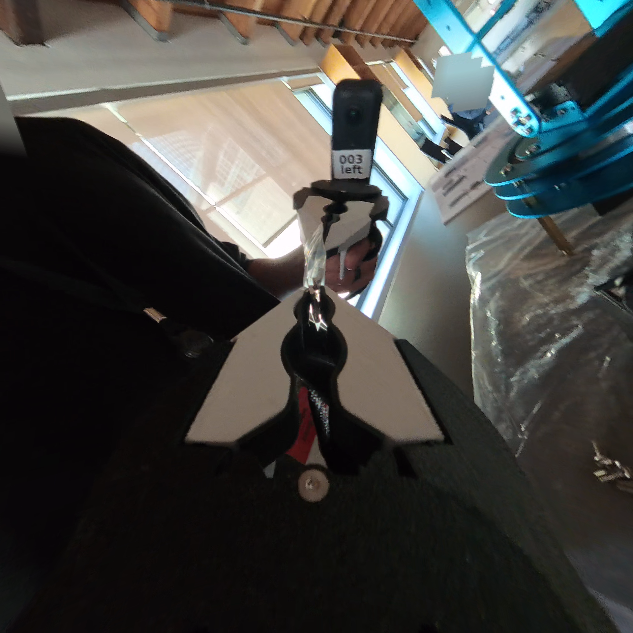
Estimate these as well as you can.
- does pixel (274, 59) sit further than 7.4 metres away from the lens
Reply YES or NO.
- NO
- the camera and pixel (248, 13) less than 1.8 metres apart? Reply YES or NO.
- NO
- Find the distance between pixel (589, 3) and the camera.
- 0.14 metres
